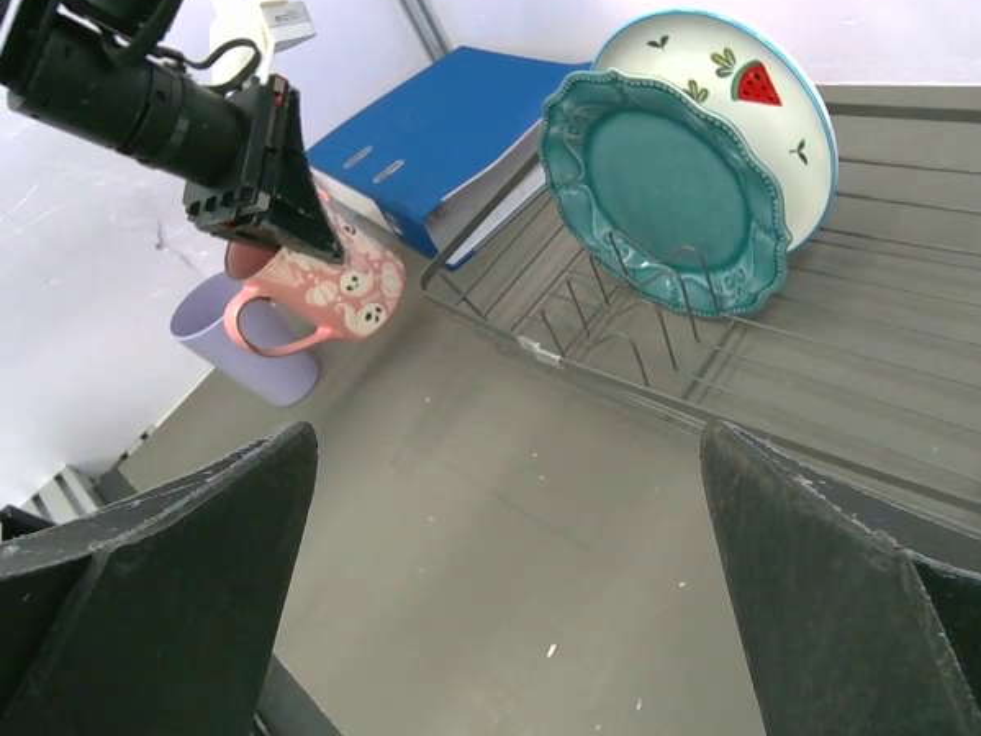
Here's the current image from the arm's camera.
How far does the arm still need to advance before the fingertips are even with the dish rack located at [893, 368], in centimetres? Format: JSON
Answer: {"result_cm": 18.5}
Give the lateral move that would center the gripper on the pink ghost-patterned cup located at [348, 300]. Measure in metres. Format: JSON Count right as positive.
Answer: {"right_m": -0.130}
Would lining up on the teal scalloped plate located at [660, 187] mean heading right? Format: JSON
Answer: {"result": true}
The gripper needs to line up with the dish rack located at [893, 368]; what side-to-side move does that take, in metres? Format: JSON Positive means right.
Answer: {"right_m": 0.254}
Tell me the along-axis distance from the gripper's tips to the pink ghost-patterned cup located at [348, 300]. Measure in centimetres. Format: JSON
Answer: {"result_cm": 26.3}
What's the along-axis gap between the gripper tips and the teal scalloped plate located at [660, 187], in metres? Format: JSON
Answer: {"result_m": 0.312}
